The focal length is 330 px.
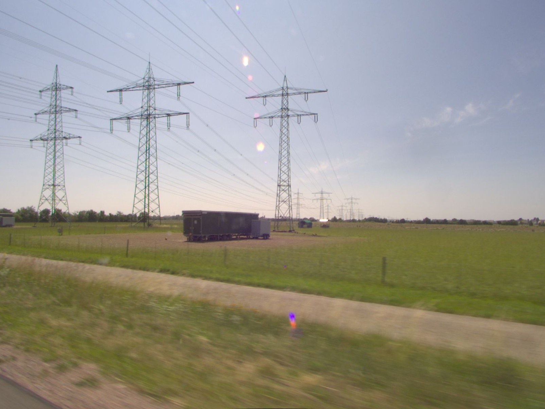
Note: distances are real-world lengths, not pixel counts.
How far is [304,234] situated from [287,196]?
11.7m

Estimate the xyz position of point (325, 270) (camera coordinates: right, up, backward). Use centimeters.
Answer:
(261, -313, -1648)

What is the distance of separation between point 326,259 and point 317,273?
18.9 feet

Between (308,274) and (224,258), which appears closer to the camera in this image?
(308,274)

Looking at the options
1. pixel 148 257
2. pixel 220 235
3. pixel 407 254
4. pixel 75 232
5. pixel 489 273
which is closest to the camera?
pixel 489 273

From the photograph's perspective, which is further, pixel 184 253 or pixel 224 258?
pixel 184 253

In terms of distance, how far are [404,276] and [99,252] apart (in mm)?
19135

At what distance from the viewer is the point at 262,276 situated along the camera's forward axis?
47.7 ft

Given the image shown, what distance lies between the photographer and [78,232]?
4864cm

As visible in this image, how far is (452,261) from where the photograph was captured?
19647mm

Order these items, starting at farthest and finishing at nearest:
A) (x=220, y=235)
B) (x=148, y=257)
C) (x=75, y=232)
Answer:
(x=75, y=232) > (x=220, y=235) > (x=148, y=257)

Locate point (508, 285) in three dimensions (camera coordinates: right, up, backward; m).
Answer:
(9.13, -3.01, -12.90)

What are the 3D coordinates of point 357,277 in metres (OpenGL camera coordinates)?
(3.53, -2.93, -13.95)

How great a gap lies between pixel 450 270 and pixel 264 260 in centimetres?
948

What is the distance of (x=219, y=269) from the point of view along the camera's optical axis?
1580 cm

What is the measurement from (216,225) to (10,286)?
3276cm

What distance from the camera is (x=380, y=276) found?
14.9 m

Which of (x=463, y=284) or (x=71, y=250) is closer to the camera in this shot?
(x=463, y=284)

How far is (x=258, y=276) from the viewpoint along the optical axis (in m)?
14.3

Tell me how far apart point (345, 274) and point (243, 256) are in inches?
309

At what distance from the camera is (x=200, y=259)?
18.8m

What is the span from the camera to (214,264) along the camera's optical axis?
17.3 metres

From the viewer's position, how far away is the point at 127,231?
55.2m
